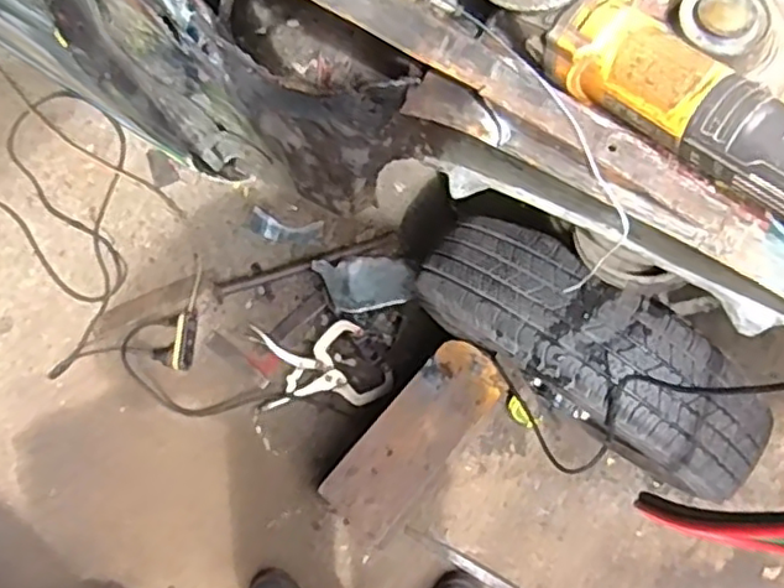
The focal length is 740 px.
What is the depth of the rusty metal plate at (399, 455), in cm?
114.0
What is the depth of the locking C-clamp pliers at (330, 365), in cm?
140.1
